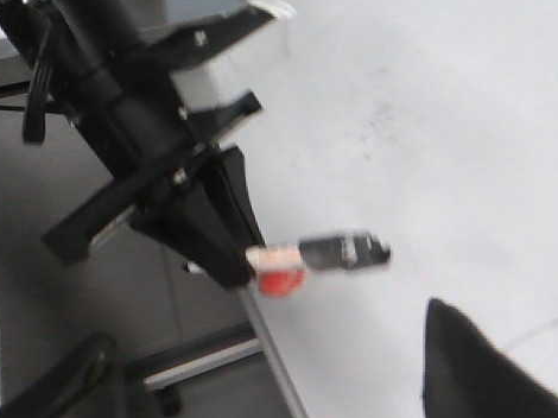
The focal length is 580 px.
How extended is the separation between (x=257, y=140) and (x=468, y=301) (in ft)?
1.147

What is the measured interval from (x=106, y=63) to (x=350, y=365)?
0.345 meters

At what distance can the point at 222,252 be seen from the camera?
30.4 cm

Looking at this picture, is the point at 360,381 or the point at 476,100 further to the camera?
the point at 360,381

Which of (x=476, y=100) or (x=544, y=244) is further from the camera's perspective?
(x=476, y=100)

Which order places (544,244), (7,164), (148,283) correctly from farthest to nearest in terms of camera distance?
(148,283), (7,164), (544,244)

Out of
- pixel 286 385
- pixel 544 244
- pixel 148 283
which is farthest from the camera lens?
pixel 148 283

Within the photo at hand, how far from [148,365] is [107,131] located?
1.121 m

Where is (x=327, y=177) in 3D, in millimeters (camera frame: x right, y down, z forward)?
(48, -31, 580)

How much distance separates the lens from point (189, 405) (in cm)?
134.0

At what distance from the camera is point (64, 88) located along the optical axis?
11.35 inches

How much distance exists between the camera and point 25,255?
100.6 centimetres

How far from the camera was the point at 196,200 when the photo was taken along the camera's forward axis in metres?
0.293

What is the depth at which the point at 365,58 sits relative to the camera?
56.1 centimetres

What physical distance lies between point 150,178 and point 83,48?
71mm

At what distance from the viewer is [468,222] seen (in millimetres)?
439

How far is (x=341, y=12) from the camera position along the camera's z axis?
0.602 meters

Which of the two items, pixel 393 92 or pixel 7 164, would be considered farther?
pixel 7 164

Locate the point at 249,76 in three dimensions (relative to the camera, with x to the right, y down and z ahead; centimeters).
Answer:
(-3.7, -16.7, 73.7)

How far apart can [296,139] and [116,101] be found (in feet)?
1.187

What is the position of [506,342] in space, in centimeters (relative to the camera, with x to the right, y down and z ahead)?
(15.3, 9.0, 40.0)

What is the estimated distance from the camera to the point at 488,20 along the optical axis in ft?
1.478

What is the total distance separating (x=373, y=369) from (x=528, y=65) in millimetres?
266
